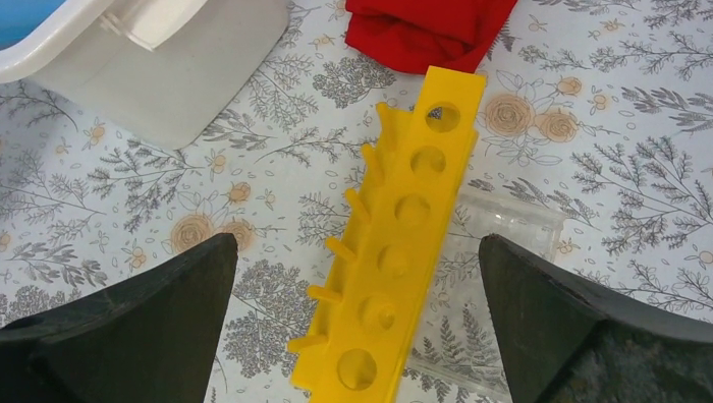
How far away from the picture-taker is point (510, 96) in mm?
371

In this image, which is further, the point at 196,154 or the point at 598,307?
the point at 196,154

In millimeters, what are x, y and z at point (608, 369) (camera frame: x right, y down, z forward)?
(42, 28, 73)

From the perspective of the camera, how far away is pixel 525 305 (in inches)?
4.30

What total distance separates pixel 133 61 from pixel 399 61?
203 millimetres

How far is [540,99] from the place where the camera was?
0.365m

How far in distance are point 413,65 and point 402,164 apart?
135 mm

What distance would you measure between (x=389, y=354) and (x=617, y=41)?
32.7 cm

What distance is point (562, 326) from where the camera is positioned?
89 mm

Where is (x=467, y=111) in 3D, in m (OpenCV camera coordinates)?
(0.070, -0.057, 0.276)

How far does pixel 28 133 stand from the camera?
1.467 ft

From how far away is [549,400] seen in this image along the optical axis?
9.6cm

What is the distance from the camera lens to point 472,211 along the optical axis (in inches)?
13.67

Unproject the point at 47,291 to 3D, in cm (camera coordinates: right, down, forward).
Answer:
(-27.5, 8.0, 39.2)

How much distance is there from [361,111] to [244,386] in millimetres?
244

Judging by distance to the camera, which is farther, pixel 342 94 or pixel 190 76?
pixel 342 94

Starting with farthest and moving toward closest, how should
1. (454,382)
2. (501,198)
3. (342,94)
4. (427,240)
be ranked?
(342,94)
(501,198)
(454,382)
(427,240)

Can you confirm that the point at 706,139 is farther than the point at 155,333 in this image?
Yes

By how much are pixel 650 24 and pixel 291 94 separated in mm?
319

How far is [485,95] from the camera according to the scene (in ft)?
1.229

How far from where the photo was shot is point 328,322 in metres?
0.330

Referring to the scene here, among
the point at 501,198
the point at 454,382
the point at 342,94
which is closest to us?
the point at 454,382

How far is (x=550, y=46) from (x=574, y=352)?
36.0 cm
